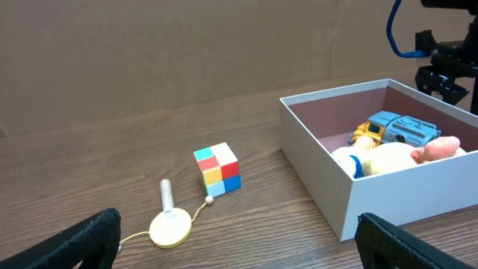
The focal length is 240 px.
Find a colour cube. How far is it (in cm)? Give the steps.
Location: (216, 160)
Edges: (212, 146), (226, 192)
Span in pixels = √((226 − 212)² + (192 − 146)²) = 48 px
Real span ≈ 6.8 cm
Distance from the camera = focal length × real span ÷ span in pixels = 240 × 6.8 ÷ 48 = 34.0 cm
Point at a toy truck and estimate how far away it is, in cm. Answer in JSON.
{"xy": [389, 127], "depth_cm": 32.3}
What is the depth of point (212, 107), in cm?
58.1
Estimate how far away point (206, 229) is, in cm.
29.4
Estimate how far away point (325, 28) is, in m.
0.584
